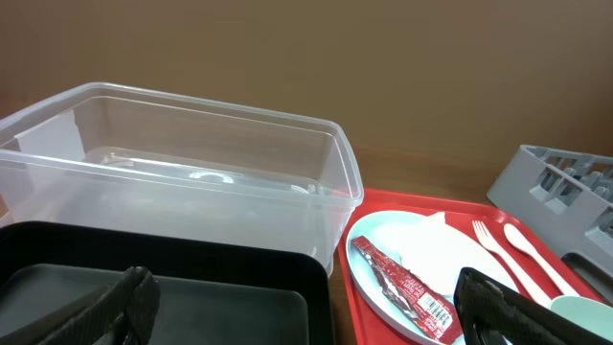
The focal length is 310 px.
Which direction, right or left, do you sweep the red wrapper to get it farther from the gripper, as the camera sees it? -> right
If the arm jogs its gripper a bit to the right in the camera image, does that move it toward or away from the red wrapper? -> toward
